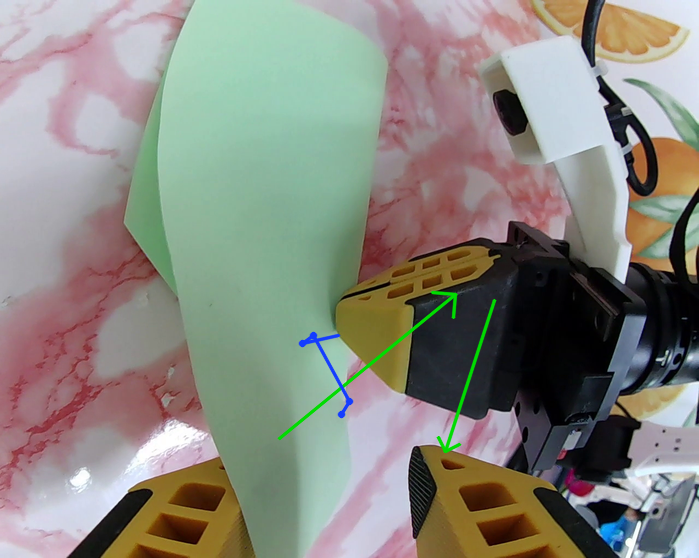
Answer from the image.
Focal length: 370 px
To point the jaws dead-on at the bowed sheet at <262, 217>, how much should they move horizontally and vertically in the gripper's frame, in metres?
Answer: Left: 0.019 m, up: 0.045 m
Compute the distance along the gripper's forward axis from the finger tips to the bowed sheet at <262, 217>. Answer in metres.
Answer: 0.061 m
